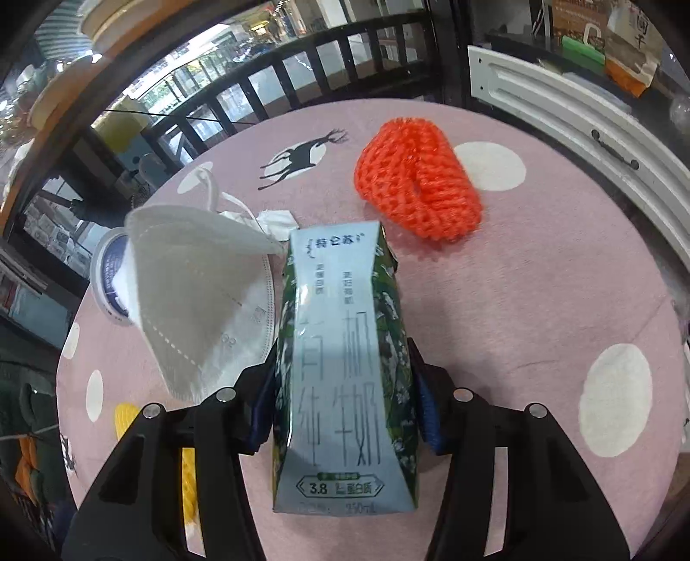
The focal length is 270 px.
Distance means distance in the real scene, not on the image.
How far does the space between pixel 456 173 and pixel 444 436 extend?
137mm

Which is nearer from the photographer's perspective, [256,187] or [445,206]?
[445,206]

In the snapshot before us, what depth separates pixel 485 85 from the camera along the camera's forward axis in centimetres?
43.3

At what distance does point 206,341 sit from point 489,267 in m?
0.172

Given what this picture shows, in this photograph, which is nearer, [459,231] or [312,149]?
[459,231]

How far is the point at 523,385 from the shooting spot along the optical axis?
0.348ft

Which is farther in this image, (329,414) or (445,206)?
(445,206)

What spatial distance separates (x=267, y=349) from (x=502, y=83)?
2.152ft

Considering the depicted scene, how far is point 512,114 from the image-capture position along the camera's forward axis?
42.4 centimetres

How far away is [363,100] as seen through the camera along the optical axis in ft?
0.978

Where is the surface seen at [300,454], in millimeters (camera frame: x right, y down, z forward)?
(-14, 53, 67)

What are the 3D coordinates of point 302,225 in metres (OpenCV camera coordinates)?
(-0.035, -0.043, 0.203)

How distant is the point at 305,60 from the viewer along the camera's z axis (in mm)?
765

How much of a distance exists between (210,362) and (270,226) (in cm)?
11.0

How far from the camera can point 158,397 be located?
0.162 meters

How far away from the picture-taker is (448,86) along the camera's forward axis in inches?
36.79

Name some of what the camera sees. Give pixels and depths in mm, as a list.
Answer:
- milk carton (345, 367): 81 mm

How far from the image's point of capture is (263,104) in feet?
2.797
